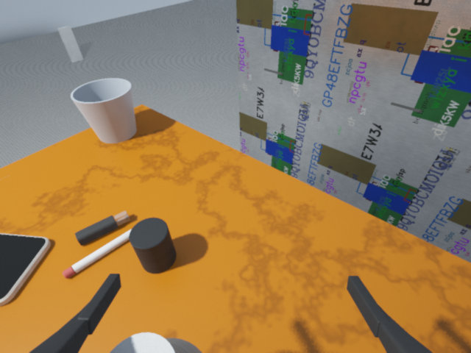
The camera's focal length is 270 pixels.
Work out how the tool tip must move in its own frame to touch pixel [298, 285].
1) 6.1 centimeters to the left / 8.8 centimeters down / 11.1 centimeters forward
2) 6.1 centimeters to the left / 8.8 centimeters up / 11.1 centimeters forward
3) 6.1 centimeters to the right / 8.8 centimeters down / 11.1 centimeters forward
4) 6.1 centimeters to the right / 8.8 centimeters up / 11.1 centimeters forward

3

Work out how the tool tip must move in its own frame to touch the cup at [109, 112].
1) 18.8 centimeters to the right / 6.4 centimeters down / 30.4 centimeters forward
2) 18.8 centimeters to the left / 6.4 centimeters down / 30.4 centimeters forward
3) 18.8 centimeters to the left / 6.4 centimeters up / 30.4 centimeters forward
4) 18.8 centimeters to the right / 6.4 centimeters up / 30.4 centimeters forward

3

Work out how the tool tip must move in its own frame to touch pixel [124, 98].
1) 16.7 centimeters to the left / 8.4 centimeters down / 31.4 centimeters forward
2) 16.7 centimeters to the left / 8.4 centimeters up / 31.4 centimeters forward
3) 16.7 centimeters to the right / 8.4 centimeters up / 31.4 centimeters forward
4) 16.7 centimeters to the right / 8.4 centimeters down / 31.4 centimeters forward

2

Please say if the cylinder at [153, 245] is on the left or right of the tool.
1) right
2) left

2

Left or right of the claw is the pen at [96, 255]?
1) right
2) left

2

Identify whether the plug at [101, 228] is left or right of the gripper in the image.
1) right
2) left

2

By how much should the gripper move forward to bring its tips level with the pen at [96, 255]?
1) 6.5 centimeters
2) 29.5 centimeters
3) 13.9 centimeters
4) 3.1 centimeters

3

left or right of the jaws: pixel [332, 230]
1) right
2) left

1

